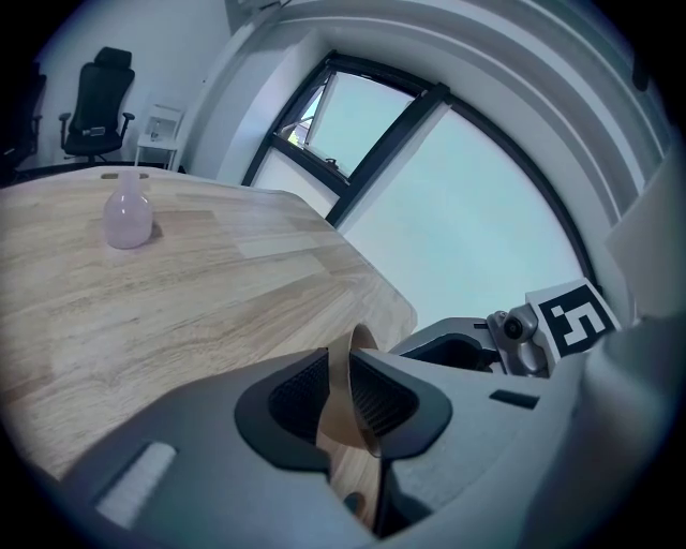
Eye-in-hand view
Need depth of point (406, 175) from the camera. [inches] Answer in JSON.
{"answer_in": 32.8}
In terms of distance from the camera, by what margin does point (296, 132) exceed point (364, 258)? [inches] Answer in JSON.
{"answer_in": 19.4}
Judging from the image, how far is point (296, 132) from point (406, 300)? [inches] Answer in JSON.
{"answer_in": 64.8}
